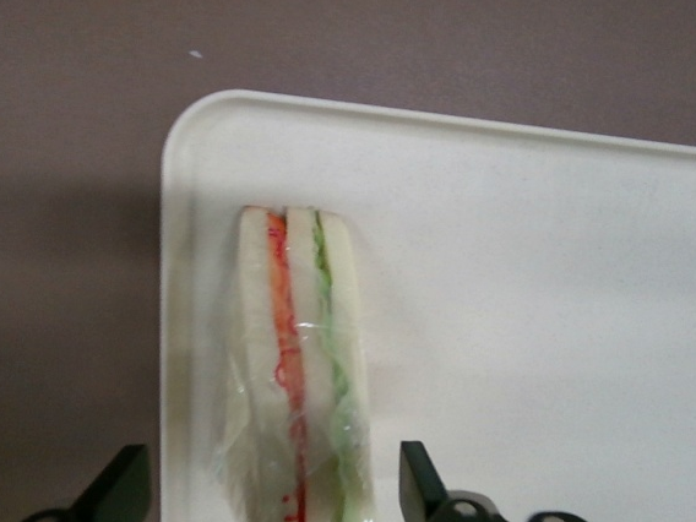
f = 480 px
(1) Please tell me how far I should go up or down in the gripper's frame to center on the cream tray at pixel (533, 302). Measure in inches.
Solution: up: 1.4 inches
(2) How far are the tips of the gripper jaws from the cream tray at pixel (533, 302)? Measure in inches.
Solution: 5.8 inches
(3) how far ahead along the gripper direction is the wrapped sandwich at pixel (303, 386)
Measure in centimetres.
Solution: 1.6 centimetres
